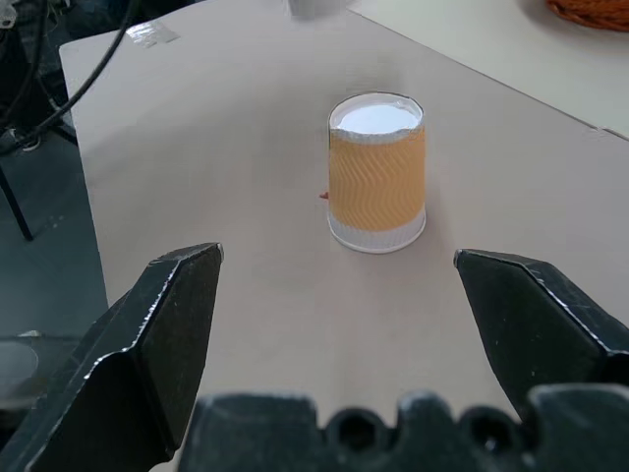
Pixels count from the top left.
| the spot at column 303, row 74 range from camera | 17.2in. |
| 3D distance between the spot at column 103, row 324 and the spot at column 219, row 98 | 15.7in. |
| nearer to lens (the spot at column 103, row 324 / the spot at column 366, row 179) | The spot at column 103, row 324. |
